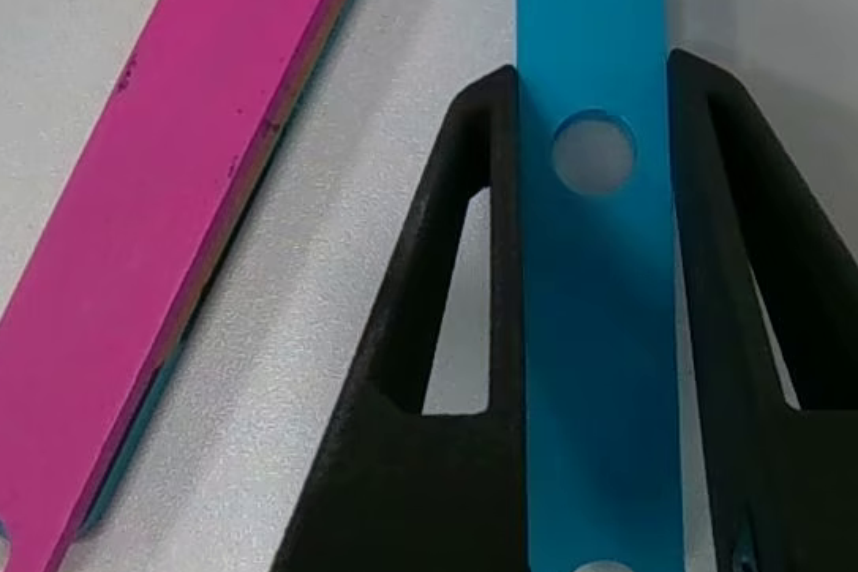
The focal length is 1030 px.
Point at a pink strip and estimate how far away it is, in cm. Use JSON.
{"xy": [228, 46], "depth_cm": 12.6}
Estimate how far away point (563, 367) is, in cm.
12.0
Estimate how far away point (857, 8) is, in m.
0.130
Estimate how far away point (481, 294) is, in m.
0.130
